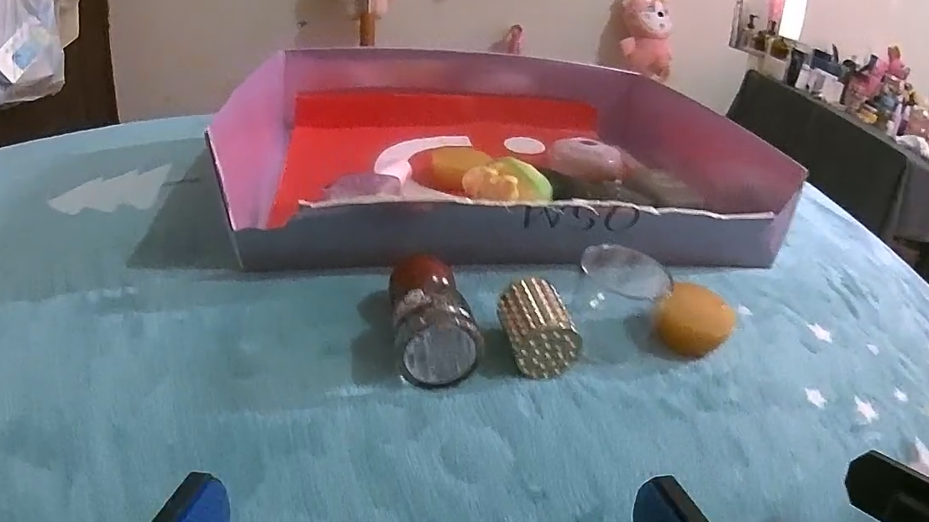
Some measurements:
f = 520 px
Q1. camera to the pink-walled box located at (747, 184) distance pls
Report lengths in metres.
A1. 0.286

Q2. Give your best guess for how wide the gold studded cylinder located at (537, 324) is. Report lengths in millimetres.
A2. 23

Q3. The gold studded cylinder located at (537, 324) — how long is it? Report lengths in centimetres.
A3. 3.8

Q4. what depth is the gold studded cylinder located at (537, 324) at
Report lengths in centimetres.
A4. 17.6

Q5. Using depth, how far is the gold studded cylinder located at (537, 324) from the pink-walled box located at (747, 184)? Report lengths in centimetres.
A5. 22.7

